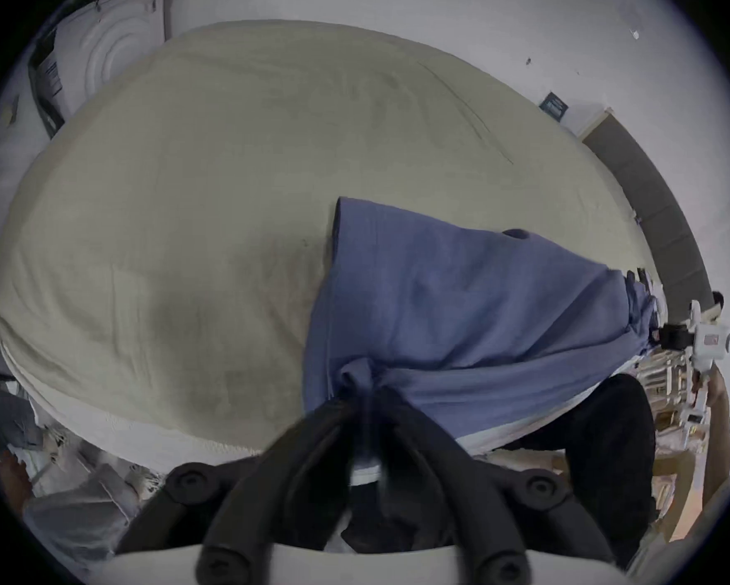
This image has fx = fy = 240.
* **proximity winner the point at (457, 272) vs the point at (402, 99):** point at (457, 272)
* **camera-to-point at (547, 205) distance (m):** 0.250
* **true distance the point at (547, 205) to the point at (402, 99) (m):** 0.244
